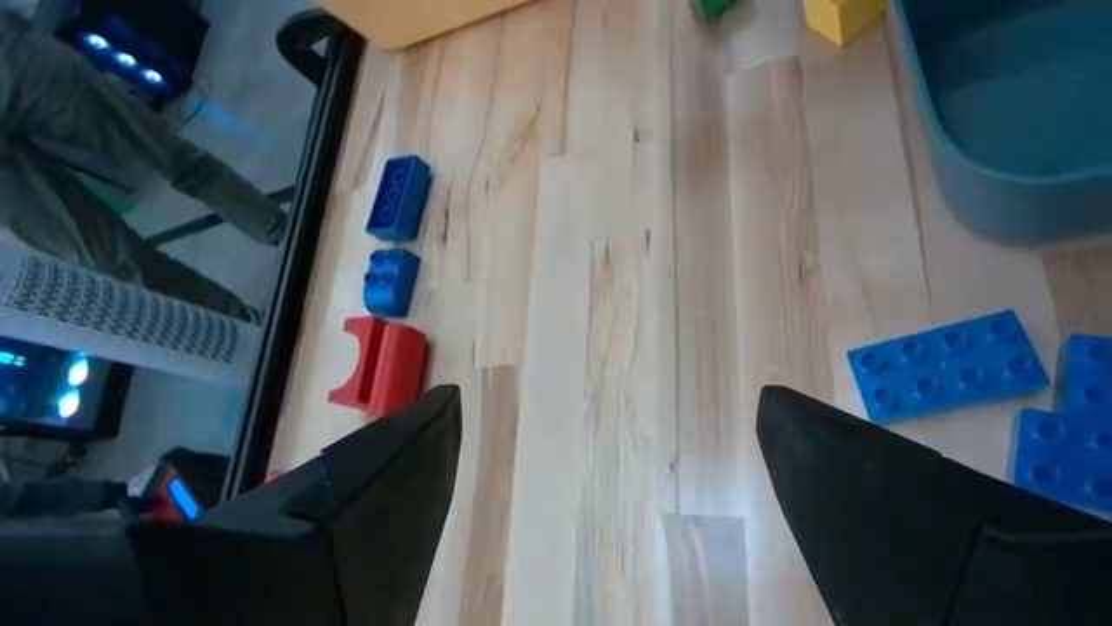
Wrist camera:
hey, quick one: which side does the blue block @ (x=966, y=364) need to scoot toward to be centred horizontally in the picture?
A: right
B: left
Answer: B
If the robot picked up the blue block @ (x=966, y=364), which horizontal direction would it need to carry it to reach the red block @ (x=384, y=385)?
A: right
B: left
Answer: B
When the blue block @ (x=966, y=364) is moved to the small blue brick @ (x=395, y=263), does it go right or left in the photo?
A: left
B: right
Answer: A
